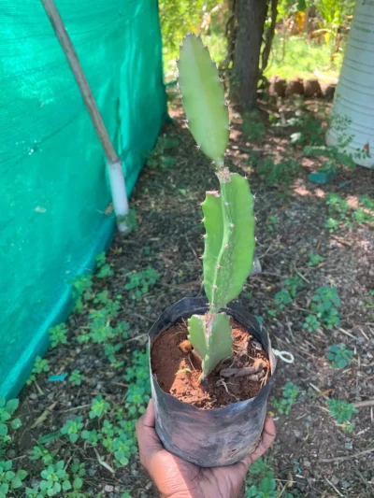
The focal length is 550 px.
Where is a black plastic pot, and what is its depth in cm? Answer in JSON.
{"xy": [214, 422], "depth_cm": 58.3}
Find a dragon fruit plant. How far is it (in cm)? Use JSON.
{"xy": [217, 206], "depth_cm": 54.7}
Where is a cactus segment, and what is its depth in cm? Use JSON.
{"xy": [228, 240], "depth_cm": 52.7}
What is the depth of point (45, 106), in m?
0.850
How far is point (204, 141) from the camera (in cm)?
52.9
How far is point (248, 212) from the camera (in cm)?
53.7
